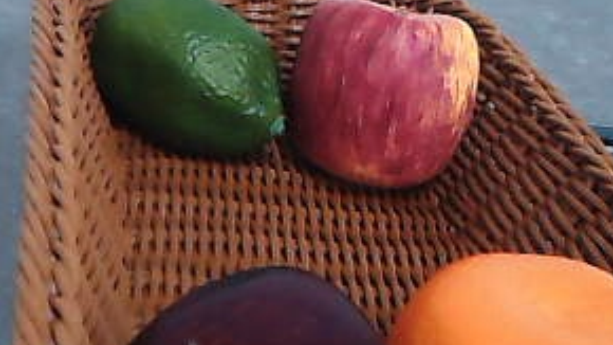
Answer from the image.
Operator: Of the two sideways gaps around the green fruit near (187, 64), is the gap to the left border the larger one?
Robot: no
Operator: If the green fruit near (187, 64) were mistakenly moved to exactly where the apple near (385, 92) is, would it shift to the right or left?
Robot: right
